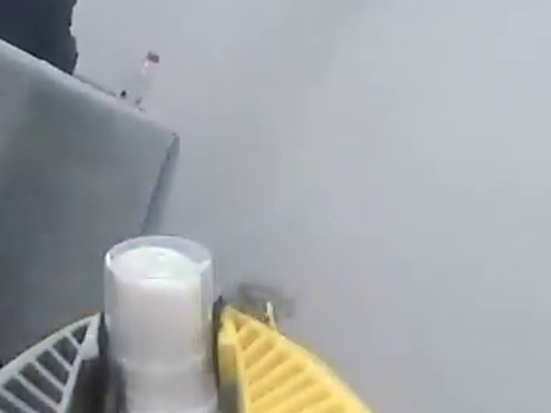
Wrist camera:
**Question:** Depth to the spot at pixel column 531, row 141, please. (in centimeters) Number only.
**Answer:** 120.0

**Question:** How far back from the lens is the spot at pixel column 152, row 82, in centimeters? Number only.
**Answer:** 226.8

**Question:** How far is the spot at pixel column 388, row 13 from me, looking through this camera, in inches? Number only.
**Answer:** 63.8

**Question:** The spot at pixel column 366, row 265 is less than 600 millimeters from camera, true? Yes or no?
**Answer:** No.

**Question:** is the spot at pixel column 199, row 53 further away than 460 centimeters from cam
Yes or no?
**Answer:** No.

